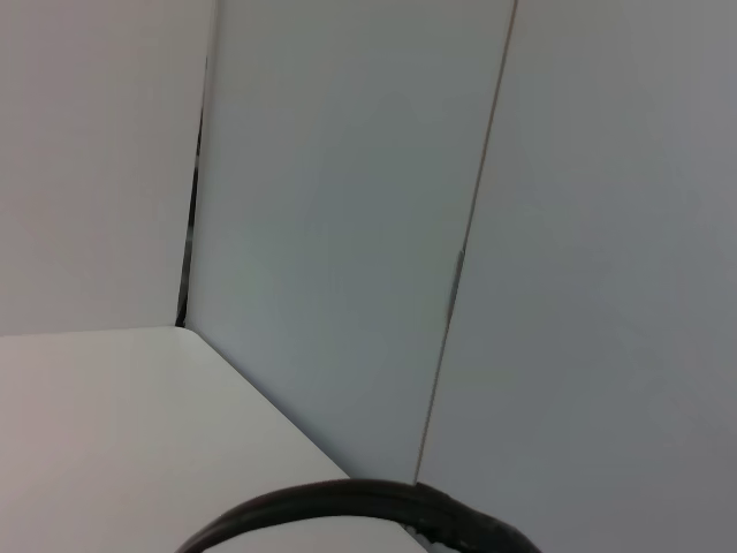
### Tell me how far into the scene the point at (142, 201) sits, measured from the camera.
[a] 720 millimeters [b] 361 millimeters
[a] 720 millimeters

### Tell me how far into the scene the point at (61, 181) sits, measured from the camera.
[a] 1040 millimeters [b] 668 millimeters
[b] 668 millimeters

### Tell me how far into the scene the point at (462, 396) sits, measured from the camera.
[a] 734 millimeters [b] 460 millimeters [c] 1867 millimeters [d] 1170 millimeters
[b] 460 millimeters

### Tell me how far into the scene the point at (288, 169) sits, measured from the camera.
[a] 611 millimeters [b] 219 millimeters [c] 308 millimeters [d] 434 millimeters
[a] 611 millimeters

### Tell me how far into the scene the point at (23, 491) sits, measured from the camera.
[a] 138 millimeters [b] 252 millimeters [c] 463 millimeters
[c] 463 millimeters

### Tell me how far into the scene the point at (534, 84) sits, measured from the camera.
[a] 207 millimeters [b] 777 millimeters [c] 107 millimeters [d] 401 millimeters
[d] 401 millimeters

